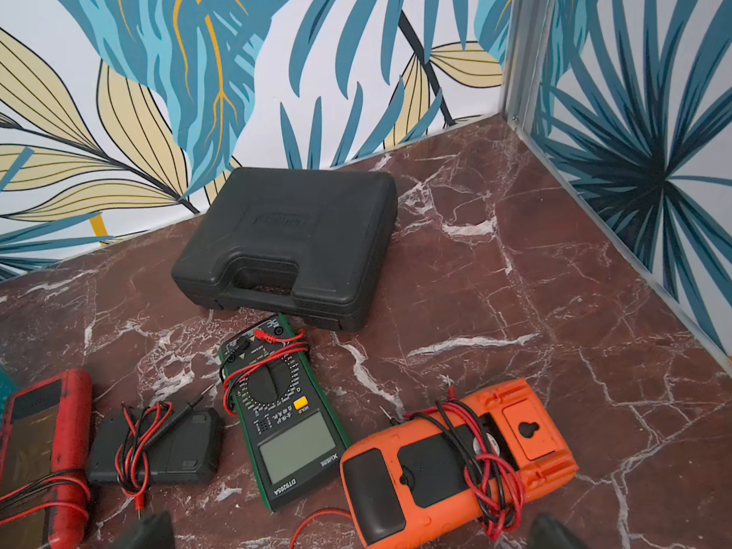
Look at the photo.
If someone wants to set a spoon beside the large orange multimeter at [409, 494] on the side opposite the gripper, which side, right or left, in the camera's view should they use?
right
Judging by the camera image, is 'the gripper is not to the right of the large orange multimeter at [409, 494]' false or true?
true
